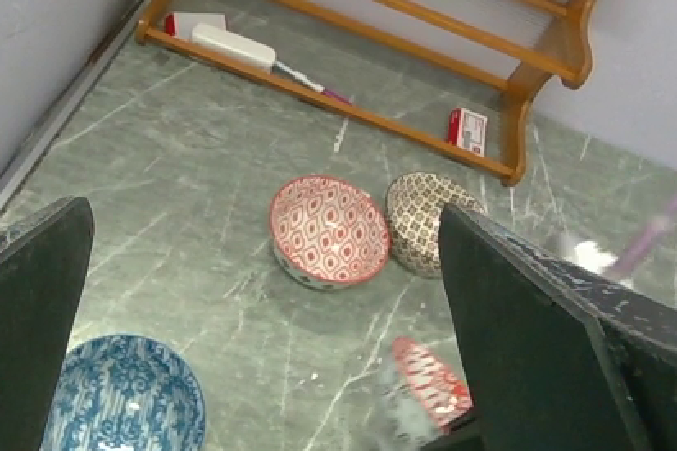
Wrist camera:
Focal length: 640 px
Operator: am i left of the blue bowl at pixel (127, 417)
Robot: nope
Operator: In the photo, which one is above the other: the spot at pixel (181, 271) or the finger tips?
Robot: the finger tips
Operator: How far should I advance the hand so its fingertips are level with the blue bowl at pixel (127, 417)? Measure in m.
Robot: about 0.066 m
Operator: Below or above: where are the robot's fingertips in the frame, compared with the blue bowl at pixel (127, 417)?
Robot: above
